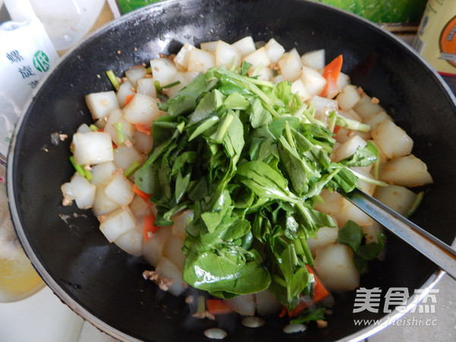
The range from the camera to the green leaf at (264, 181) is 0.285 m.
The green leafy vegetable at (245, 182) has a width of 0.134 m.
Measured along its longest side, the diced white jelly cube at (406, 172) is about 0.031 m.
distance from the green leaf at (264, 181) to the diced white jelly cube at (406, 172) is roughly 0.102 m
